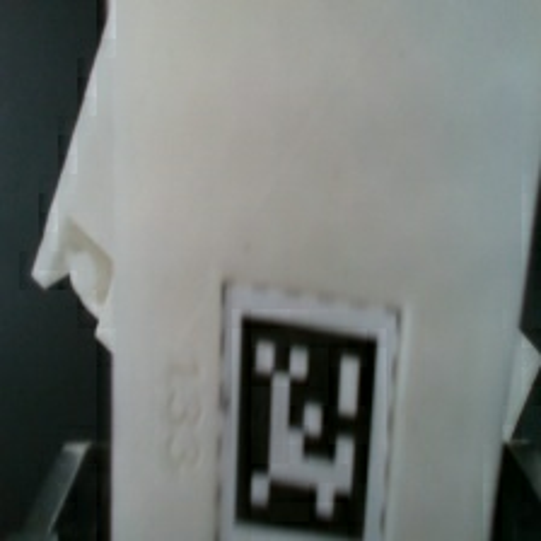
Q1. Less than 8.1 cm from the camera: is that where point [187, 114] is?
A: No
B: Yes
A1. B

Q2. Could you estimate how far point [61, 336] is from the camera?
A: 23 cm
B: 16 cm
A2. A

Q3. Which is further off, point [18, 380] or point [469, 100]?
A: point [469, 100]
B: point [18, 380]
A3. B

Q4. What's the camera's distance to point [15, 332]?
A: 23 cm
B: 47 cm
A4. A

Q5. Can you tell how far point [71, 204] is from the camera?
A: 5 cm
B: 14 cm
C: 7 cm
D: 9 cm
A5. D

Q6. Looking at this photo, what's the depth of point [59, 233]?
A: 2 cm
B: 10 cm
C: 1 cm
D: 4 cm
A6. B

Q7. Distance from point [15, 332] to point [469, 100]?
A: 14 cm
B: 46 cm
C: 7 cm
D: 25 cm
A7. D

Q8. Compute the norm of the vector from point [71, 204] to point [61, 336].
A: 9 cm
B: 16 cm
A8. B

